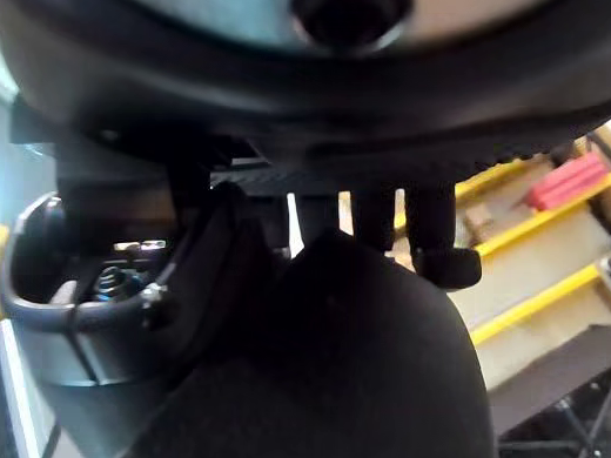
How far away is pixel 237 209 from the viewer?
7.1 cm

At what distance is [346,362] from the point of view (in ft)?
0.200

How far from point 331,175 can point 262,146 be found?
0.066 feet

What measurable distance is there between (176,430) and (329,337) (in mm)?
28

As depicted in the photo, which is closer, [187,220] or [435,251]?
[187,220]

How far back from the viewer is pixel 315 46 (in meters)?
0.050

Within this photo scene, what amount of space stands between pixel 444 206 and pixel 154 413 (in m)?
0.108

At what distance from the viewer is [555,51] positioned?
0.050 m

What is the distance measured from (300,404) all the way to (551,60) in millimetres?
63

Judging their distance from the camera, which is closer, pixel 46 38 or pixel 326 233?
pixel 46 38

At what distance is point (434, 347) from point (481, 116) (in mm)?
43

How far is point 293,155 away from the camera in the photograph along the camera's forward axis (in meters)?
0.067

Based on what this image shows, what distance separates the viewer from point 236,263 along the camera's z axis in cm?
6.8

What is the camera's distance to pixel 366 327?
0.068 metres

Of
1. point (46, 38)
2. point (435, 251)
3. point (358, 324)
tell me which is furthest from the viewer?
point (435, 251)

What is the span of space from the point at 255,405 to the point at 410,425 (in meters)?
0.025

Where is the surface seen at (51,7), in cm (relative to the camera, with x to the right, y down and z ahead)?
(-3.1, -2.7, 4.5)

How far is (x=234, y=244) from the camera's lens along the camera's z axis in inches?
2.68

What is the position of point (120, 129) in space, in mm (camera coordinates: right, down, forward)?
(-31, -17, 61)

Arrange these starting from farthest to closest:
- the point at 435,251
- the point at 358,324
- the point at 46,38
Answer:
the point at 435,251 → the point at 358,324 → the point at 46,38

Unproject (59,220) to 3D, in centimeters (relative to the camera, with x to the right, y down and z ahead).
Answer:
(-4.4, -0.1, 6.5)

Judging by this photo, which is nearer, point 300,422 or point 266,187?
point 300,422

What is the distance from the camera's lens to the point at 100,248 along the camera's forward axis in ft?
0.207
